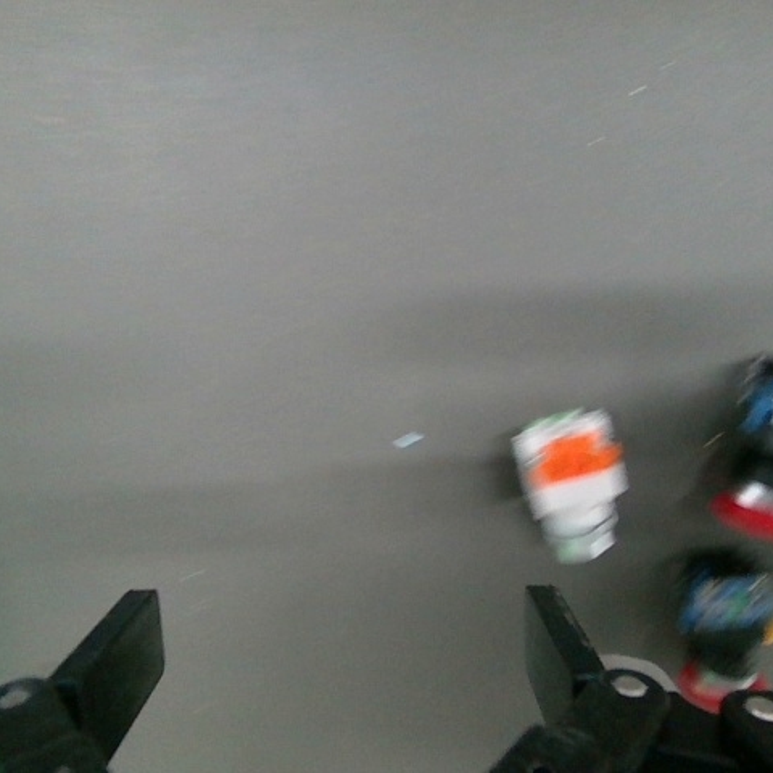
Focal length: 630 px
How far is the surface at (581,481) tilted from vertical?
Roughly 64°
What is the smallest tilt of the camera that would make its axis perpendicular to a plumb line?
Roughly 73°
